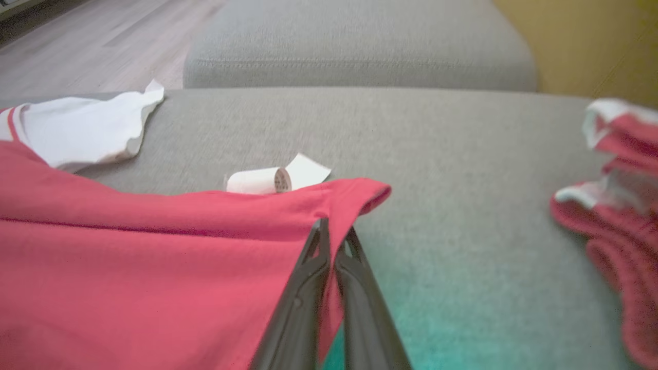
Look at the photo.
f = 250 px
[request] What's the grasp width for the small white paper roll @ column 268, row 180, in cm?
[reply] 1.2 centimetres
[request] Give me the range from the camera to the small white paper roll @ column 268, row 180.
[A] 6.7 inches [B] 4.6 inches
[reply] [B] 4.6 inches
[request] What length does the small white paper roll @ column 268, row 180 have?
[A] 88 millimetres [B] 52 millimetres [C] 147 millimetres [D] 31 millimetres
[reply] [D] 31 millimetres
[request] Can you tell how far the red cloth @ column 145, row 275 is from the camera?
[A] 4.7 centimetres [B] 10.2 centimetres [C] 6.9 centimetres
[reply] [B] 10.2 centimetres
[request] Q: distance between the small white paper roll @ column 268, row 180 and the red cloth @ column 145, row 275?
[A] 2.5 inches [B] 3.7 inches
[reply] [A] 2.5 inches
